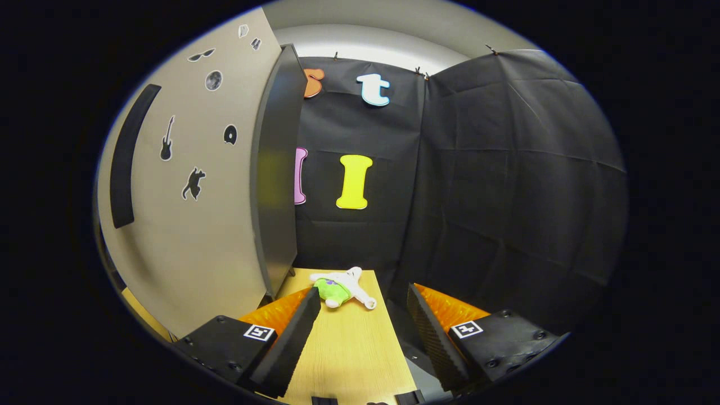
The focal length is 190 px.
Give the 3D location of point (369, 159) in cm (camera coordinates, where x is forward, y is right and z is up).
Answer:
(84.1, 4.0, 25.7)

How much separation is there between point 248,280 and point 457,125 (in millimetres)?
979

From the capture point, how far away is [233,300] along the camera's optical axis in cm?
22.6

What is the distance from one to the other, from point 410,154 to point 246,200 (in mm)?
805

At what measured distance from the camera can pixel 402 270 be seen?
96.6 cm

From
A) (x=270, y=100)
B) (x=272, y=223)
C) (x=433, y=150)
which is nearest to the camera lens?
(x=270, y=100)

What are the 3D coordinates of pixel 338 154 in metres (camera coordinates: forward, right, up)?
(0.804, -0.102, 0.272)

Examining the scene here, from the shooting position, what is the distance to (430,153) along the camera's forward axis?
821 mm

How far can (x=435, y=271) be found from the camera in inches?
30.00

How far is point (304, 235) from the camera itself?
844 mm

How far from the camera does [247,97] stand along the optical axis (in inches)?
9.34

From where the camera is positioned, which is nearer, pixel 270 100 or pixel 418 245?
pixel 270 100

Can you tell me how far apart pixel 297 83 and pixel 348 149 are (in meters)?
0.42

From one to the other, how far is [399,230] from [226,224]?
84.0 centimetres

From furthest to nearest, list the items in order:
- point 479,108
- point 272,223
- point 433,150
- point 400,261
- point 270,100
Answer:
point 400,261 → point 433,150 → point 479,108 → point 272,223 → point 270,100

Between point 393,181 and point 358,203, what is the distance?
0.21 m

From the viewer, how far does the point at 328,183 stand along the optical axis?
2.692 feet

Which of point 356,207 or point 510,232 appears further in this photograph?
point 356,207

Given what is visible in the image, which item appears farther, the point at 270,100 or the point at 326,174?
the point at 326,174

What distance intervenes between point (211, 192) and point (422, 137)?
951 mm

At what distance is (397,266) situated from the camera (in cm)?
100.3

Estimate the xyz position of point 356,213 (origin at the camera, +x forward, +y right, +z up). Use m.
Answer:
(0.883, -0.020, -0.037)

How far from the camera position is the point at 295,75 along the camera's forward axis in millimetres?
399
